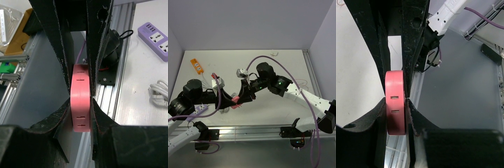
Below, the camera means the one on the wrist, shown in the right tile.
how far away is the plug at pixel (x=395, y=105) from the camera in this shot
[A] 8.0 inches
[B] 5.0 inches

B

